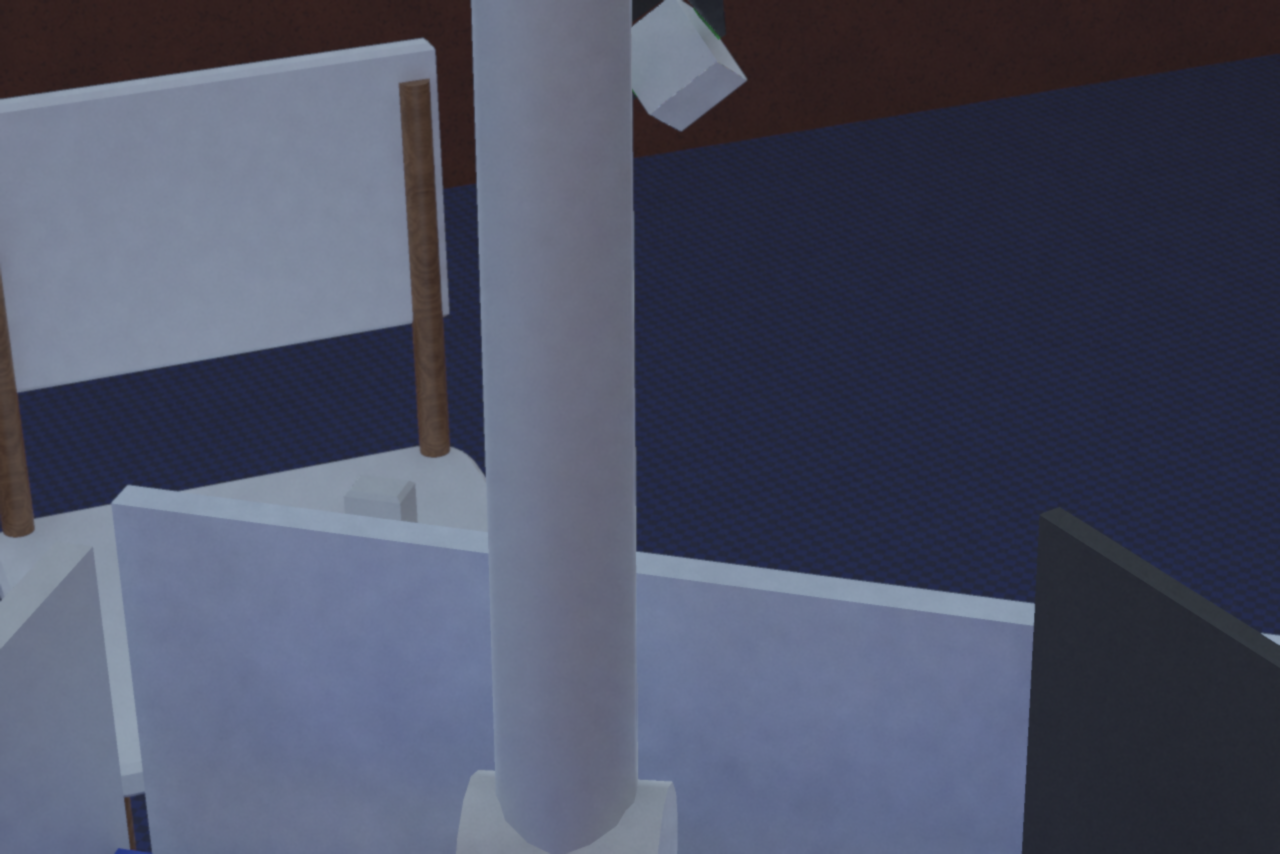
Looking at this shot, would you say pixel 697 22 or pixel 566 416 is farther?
pixel 697 22

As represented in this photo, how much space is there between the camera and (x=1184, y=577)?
333.1cm

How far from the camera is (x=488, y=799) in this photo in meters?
1.293

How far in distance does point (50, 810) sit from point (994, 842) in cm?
46.7

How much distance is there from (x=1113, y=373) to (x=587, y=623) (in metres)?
2.641

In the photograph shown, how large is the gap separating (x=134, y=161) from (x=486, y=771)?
4.018ft

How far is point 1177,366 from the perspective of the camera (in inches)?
149.81

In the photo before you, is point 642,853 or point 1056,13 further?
point 1056,13

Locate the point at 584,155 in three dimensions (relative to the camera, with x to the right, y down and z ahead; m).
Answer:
(-0.022, -0.107, 1.153)

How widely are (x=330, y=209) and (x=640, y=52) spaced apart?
988mm

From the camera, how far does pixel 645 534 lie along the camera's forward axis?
3441 millimetres

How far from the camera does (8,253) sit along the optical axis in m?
2.429

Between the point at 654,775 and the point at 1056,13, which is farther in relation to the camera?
the point at 1056,13

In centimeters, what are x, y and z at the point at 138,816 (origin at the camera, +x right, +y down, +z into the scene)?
(-50.8, 39.5, 295.2)

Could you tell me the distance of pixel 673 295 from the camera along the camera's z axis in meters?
4.026

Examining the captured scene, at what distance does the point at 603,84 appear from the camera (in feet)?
3.760

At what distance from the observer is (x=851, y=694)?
143.3cm
